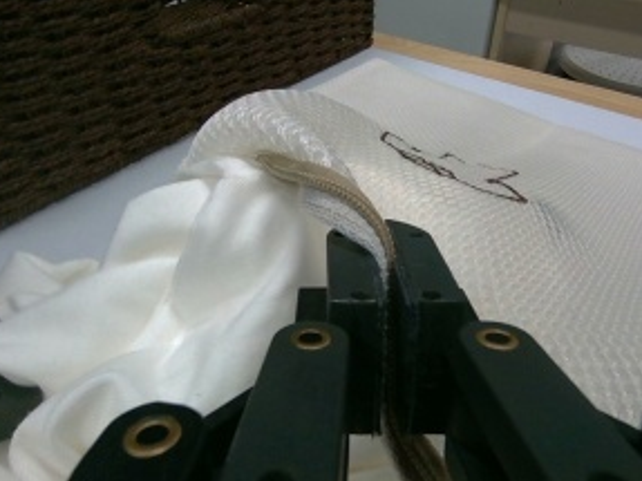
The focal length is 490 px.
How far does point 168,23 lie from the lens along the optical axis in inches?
11.50

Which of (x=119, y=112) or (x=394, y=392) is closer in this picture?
(x=394, y=392)

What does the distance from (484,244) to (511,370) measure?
0.167 meters

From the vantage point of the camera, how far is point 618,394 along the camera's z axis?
0.172 m

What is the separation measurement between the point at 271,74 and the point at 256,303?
11.45 inches

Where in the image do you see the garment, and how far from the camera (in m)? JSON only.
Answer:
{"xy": [193, 265], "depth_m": 0.138}

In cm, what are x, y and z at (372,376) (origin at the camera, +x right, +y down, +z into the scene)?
(0.8, 2.2, 8.0)

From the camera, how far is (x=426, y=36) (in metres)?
1.479

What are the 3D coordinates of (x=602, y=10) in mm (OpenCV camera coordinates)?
(702, -575, 1174)

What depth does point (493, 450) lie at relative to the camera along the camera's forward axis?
2.49 inches

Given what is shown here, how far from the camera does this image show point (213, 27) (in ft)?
1.038

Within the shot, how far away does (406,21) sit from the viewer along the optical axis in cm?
150.0

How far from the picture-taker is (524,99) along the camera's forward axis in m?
0.364

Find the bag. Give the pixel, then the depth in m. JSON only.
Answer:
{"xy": [587, 253], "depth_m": 0.232}

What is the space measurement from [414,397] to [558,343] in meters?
0.137

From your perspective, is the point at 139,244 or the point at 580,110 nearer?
the point at 139,244

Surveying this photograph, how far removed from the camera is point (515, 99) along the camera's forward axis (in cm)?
36.4

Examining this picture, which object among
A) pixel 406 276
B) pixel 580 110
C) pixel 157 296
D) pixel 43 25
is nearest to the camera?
pixel 406 276

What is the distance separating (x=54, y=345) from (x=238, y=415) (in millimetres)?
125
